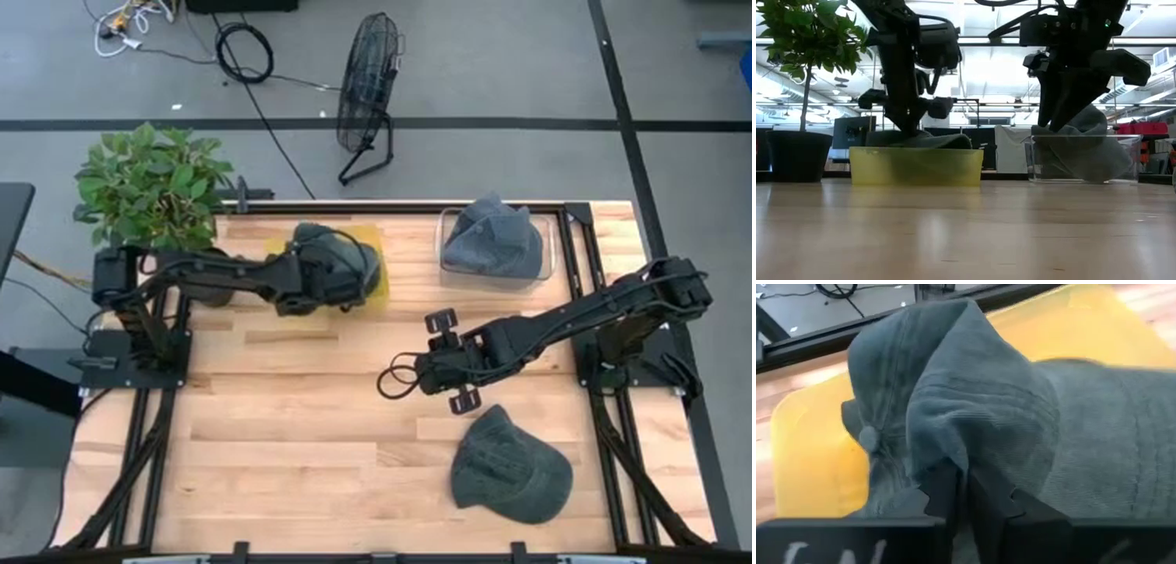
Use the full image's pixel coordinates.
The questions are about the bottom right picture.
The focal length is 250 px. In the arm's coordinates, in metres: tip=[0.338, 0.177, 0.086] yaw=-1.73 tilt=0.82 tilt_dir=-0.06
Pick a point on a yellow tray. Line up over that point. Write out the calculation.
Yellow tray: pixel (812, 439)
Where the gripper would land: (961, 470)
Gap right in the picture ≈ -0.134 m
Gap up in the picture ≈ 0.059 m
Picture right, in the arm's axes = (cos(yaw), sin(yaw)) = (cos(-1.73), sin(-1.73)) = (-0.159, -0.987)
Picture up, in the arm's axes = (-sin(yaw), cos(yaw)) = (0.987, -0.159)
Move = gap right × picture right + gap up × picture up = -0.134 × (-0.159, -0.987) + 0.059 × (0.987, -0.159) = (0.080, 0.123) m
Goal = tip + move = (0.338, 0.177) + (0.080, 0.123) = (0.418, 0.300) m
Length of the move = √(0.080² + 0.123²) = 0.147 m
Lined up before the move (within 0.02 m)? 0.147 ≥ 0.02, so no
